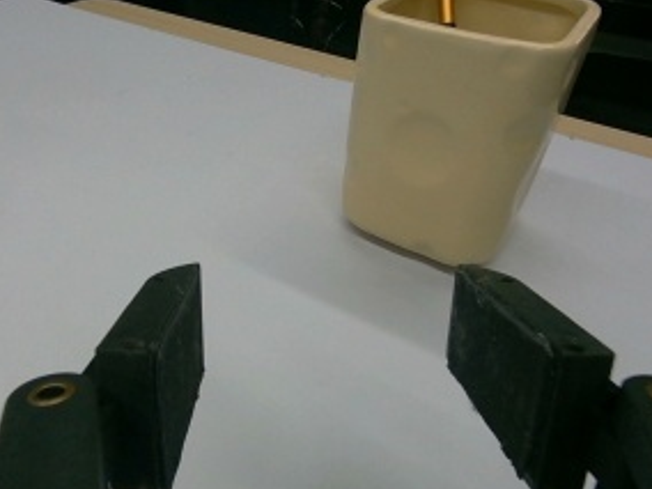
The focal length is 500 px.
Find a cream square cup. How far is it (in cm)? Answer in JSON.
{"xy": [462, 90], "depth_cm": 18.7}
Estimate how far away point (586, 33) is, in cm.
18.1
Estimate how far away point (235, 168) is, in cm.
31.2
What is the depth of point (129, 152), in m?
0.32
